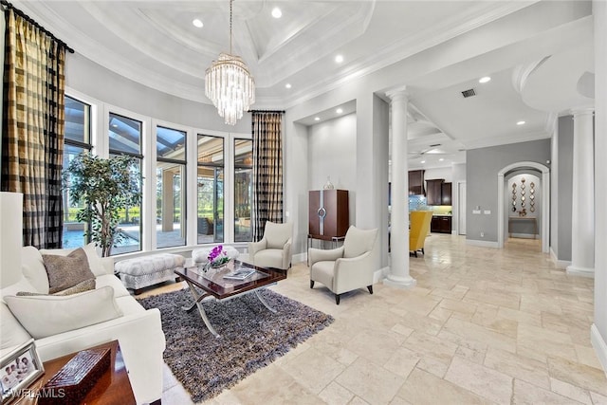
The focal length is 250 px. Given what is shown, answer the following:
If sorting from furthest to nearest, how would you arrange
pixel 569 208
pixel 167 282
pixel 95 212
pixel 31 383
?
pixel 569 208 > pixel 167 282 > pixel 95 212 > pixel 31 383

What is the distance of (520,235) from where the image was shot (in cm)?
930

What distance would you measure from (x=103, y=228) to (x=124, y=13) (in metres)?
2.90

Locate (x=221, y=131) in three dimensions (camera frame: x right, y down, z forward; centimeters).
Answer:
(-184, -160, 562)

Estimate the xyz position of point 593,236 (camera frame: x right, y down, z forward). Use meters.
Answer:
(5.14, 0.61, 4.45)

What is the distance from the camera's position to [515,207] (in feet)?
31.3

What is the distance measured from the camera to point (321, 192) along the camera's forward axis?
497 centimetres

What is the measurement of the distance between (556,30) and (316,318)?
399 cm

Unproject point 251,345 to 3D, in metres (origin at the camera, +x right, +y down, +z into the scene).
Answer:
(-0.48, 1.33, 2.33)

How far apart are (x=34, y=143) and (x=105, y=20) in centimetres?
186

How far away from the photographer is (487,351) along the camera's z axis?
90.0 inches

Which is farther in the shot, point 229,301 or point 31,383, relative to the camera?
point 229,301

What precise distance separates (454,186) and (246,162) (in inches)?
349

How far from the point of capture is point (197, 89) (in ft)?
16.8

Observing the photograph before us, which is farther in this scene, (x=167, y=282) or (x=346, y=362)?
(x=167, y=282)

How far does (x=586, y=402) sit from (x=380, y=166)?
326cm

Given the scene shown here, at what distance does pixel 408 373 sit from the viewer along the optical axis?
1.99m

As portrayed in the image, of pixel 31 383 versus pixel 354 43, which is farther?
pixel 354 43

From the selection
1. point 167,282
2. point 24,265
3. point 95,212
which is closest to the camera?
point 24,265

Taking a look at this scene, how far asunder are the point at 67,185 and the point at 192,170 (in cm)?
213

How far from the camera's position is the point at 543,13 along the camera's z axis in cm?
262

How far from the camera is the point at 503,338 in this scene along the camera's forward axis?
8.21 ft

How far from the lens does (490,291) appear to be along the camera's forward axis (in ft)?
12.4
